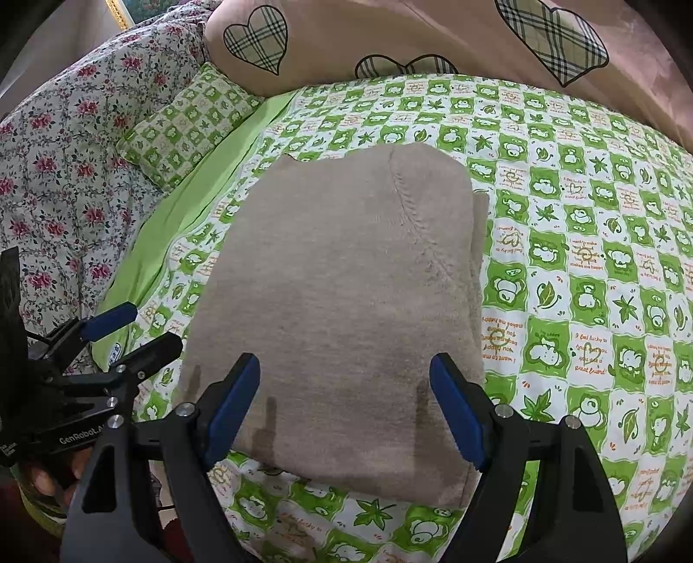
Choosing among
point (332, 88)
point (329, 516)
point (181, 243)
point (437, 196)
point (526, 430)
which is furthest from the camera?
point (332, 88)

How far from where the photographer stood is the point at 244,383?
96 millimetres

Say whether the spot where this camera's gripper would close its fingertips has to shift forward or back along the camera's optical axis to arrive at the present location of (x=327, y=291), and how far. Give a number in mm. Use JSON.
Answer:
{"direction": "forward", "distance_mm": 40}

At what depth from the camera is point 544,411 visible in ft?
0.406

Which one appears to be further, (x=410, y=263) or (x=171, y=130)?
(x=171, y=130)

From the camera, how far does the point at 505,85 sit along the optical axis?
0.281 metres

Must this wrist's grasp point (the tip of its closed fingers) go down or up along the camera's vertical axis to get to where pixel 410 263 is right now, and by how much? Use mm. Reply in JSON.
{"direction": "up", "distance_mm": 51}

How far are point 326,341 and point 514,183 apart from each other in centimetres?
26.2

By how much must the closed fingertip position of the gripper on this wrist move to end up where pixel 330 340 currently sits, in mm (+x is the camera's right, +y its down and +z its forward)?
(-9, -5, 28)

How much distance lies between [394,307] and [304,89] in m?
0.566

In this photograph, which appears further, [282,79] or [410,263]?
[282,79]

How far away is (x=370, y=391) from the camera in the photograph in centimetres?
14.3

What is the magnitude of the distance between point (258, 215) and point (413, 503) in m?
0.251

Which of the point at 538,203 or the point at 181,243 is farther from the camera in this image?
the point at 181,243

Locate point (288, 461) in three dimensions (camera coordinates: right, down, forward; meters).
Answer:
(-0.035, 0.111, 0.141)

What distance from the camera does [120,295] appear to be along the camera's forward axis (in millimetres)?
347

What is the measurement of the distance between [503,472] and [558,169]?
12.78 inches

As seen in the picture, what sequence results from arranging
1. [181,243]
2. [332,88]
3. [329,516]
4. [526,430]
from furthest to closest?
[332,88] > [181,243] > [329,516] > [526,430]

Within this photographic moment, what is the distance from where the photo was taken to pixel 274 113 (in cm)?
48.7

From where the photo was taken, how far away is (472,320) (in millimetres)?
143

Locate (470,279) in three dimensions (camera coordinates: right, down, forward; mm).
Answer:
(80, -5, 156)

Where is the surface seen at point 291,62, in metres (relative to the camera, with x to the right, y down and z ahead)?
(-0.118, -0.500, 0.431)

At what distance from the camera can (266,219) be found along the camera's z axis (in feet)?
0.710

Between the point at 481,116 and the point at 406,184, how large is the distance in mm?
229

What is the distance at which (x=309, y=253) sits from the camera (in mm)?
186

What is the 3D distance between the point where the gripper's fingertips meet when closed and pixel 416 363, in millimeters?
41

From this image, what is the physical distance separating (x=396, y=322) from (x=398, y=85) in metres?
0.435
